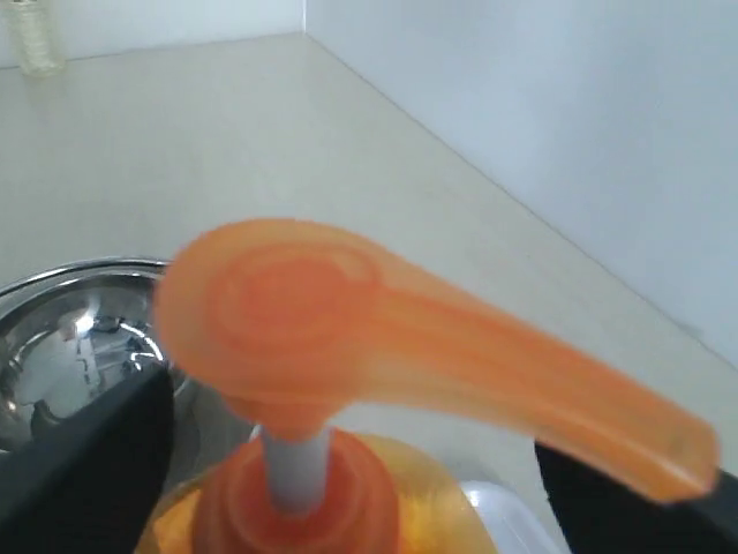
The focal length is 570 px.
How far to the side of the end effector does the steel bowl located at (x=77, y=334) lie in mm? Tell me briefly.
Estimate: 181 mm to the left.
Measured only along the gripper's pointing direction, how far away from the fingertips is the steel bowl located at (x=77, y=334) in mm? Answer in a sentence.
The steel bowl located at (x=77, y=334) is 223 mm ahead.
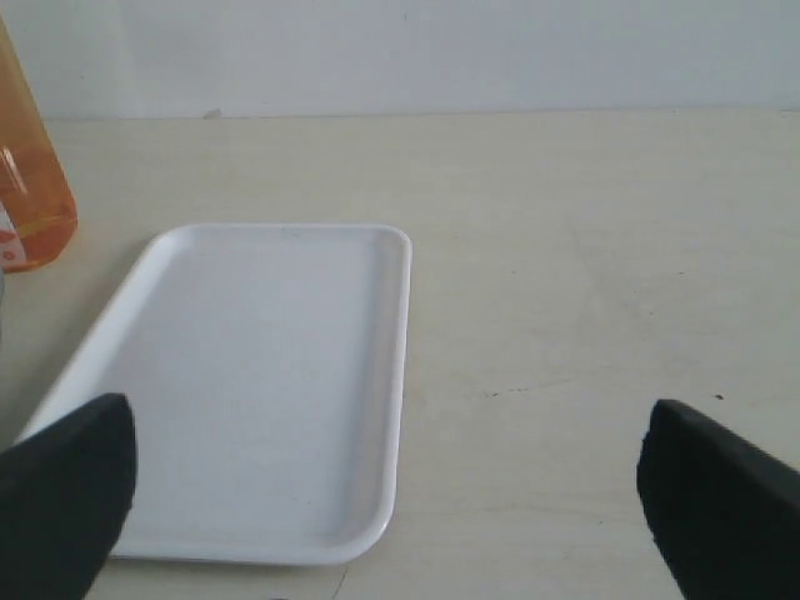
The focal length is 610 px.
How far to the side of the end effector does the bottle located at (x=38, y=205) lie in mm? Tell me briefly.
Estimate: 253 mm to the left.
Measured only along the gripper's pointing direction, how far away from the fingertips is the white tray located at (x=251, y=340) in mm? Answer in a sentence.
The white tray located at (x=251, y=340) is 247 mm ahead.
